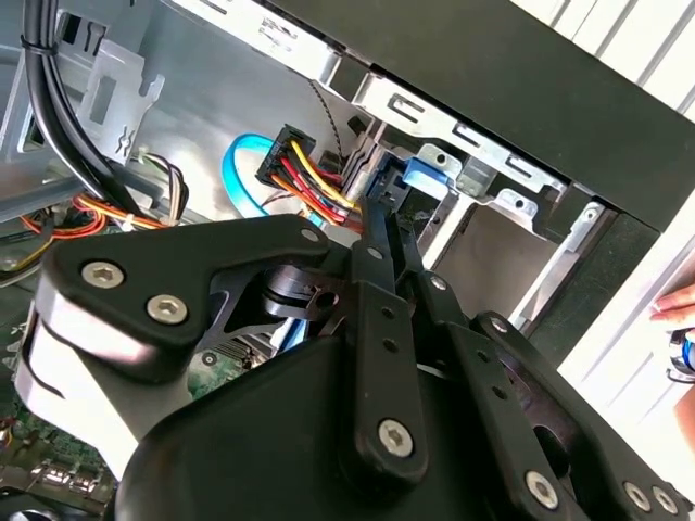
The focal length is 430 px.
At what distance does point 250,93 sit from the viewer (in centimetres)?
29.7

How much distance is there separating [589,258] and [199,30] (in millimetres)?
272

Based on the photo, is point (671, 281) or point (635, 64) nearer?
point (635, 64)

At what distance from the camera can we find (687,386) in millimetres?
386

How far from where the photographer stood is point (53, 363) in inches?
2.87

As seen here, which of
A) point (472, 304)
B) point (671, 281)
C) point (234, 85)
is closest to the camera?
point (472, 304)

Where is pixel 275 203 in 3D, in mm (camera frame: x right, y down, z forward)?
(-53, -41, 323)

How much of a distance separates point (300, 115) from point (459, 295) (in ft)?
0.544

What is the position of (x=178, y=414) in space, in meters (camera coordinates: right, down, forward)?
(-0.025, 0.023, 0.063)

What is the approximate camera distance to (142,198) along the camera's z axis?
309mm

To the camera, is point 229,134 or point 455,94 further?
point 229,134

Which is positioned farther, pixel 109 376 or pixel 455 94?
pixel 455 94

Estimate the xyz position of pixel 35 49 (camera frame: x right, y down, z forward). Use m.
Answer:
(-0.118, -0.080, 0.162)

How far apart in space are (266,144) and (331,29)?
0.248 ft

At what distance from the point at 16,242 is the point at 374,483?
33.4cm

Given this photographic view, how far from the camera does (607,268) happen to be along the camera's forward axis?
158 mm

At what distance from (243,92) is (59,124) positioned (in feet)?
0.444

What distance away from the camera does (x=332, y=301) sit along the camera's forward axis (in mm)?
118

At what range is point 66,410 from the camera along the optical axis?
0.075 m

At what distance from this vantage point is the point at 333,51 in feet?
0.450

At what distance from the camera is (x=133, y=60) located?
0.235 metres

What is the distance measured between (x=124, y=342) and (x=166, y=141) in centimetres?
27.5

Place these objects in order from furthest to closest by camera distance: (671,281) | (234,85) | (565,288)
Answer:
1. (671,281)
2. (234,85)
3. (565,288)
